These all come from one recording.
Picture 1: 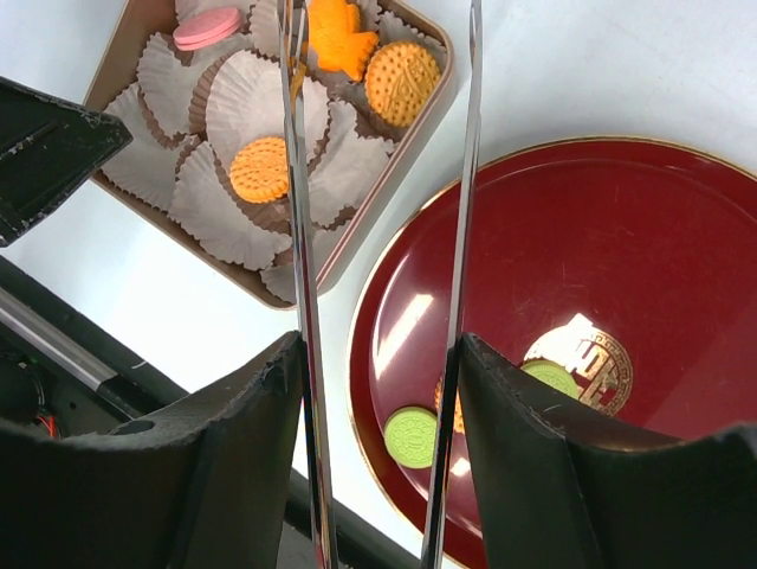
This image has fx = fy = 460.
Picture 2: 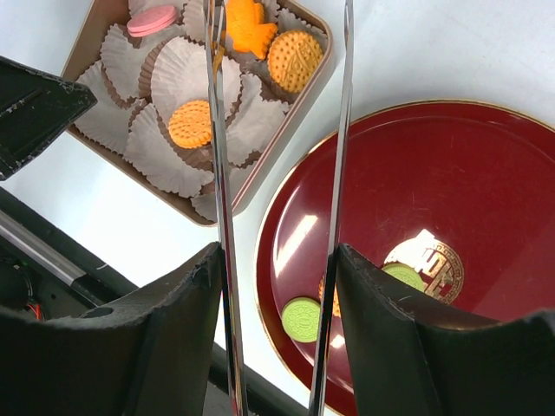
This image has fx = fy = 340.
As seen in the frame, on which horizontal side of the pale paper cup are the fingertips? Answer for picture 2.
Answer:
right
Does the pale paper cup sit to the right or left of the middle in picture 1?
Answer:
left
